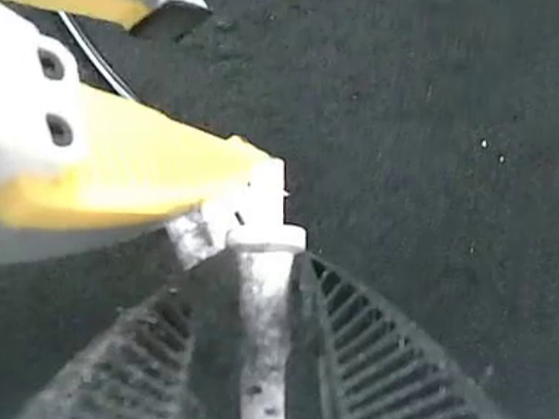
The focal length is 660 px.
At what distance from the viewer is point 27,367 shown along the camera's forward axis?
0.204 meters

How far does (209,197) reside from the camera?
0.126m

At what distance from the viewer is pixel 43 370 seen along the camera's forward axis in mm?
205

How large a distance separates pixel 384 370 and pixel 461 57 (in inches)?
7.40

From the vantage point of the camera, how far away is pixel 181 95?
0.229 m

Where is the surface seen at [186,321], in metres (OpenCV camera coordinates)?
(-0.014, 0.017, 0.104)

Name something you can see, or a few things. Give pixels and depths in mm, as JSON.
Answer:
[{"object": "plug", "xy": [259, 343], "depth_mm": 114}]

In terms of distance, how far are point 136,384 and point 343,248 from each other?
0.144 meters

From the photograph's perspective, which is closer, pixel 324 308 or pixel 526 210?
pixel 324 308

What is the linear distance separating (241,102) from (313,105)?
0.085 ft

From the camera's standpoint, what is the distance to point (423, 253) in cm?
23.3

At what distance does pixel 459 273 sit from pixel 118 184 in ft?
0.527

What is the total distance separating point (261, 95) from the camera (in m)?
0.234

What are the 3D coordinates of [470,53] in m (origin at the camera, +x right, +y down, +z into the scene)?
(0.075, -0.061, 0.253)

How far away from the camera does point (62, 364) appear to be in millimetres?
206

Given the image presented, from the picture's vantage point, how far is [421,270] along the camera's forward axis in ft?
0.760

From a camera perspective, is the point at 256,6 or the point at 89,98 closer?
the point at 89,98

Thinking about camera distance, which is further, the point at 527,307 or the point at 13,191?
the point at 527,307
